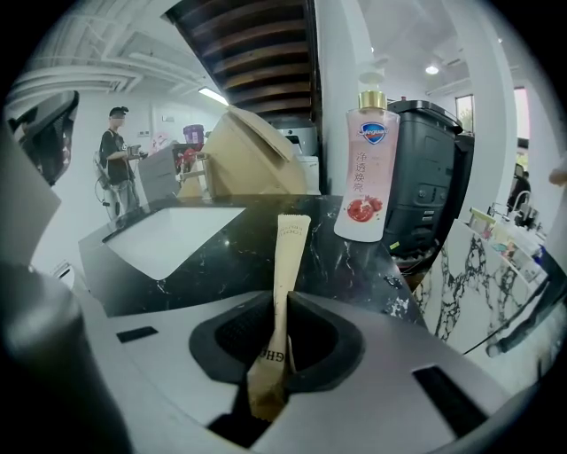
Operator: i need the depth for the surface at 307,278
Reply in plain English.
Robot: That's 5.6 inches.
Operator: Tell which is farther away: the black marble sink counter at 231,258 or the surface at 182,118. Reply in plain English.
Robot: That would be the surface at 182,118.
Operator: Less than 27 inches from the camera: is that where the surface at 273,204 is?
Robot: yep
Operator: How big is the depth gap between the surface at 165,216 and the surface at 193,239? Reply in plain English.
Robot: Around 5.4 inches, I think.
